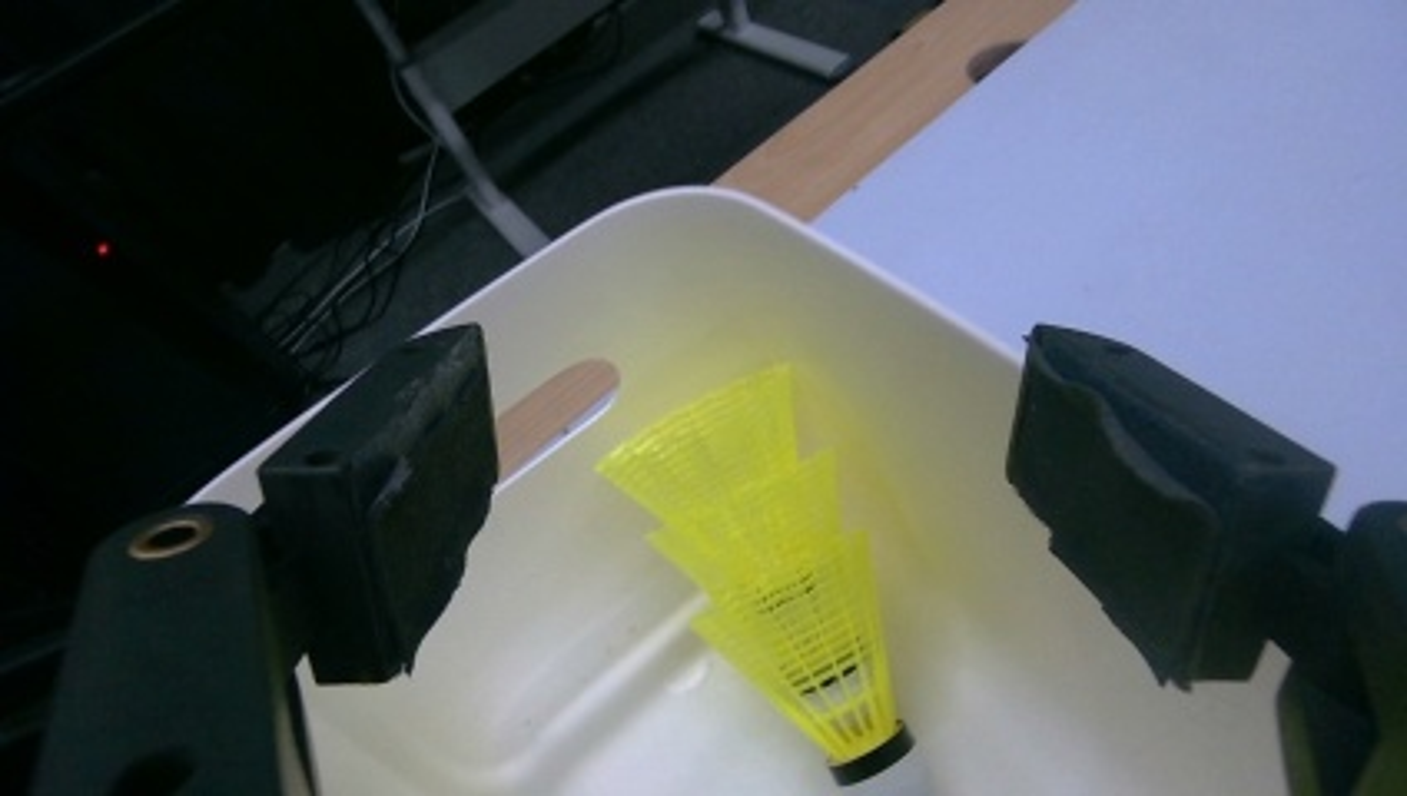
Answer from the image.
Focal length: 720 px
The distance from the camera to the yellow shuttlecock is 21.2 cm.
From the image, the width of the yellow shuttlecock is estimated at 5.9 cm.
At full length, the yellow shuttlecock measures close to 11.2 cm.
